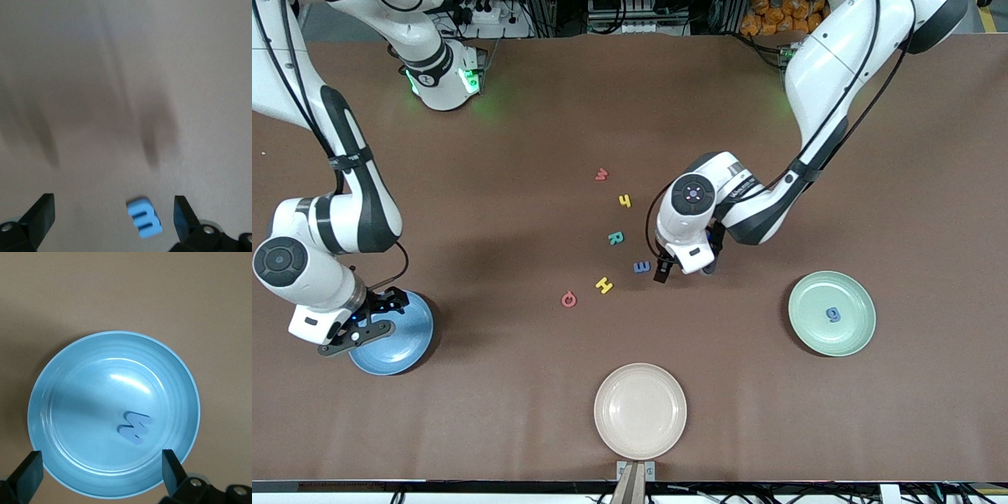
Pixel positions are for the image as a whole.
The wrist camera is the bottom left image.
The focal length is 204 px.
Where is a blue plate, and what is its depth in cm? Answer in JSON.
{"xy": [67, 388], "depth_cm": 23.5}
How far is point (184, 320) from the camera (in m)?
0.249
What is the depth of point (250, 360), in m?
0.267
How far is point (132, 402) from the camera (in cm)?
24.8
